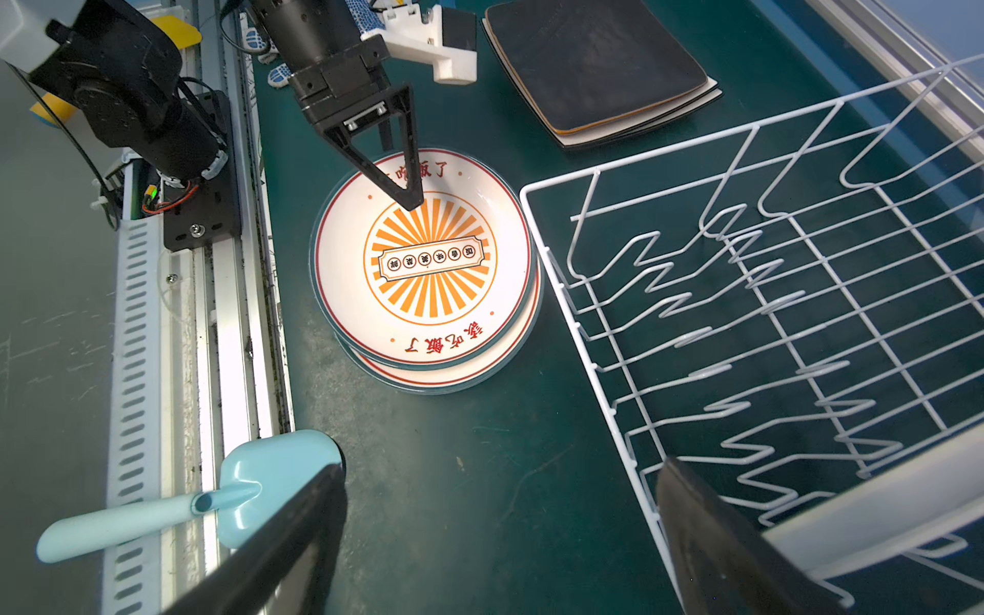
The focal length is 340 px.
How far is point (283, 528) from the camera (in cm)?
7.0
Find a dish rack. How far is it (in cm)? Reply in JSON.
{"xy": [791, 308], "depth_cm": 32.8}
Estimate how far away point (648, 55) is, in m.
0.409
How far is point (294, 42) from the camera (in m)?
0.218
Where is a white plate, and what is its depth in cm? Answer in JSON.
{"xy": [422, 278], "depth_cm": 31.5}
